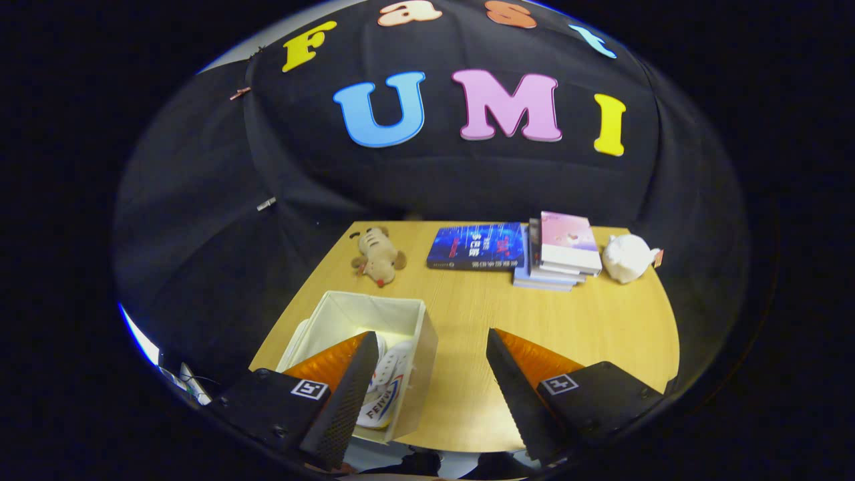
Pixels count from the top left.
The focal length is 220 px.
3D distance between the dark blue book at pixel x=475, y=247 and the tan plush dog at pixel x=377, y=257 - 29 centimeters
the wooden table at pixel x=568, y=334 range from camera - 40 centimeters
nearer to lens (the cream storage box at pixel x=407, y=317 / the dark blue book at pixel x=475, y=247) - The cream storage box
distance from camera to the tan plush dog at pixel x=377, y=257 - 63 centimeters
